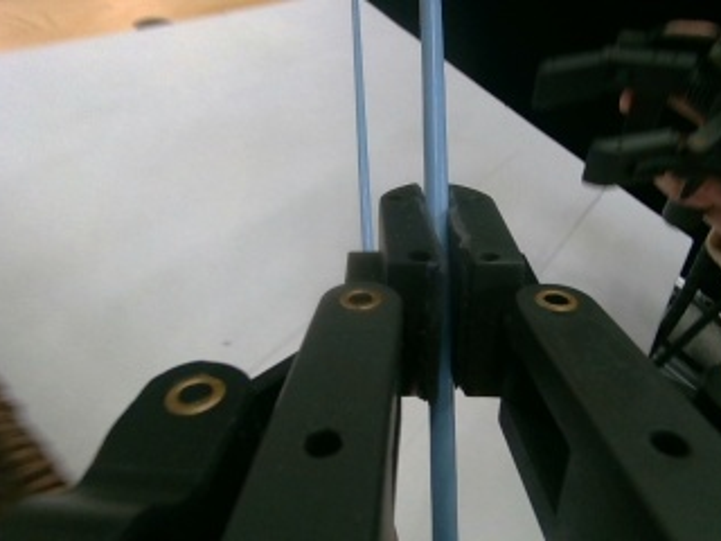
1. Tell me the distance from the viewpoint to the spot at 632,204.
approximately 504 millimeters
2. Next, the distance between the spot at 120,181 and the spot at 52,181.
approximately 37 millimeters
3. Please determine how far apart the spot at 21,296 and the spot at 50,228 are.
approximately 47 millimeters
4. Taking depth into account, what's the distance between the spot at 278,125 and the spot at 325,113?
approximately 50 millimeters
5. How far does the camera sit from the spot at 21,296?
approximately 266 millimeters
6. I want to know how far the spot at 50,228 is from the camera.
approximately 295 millimeters
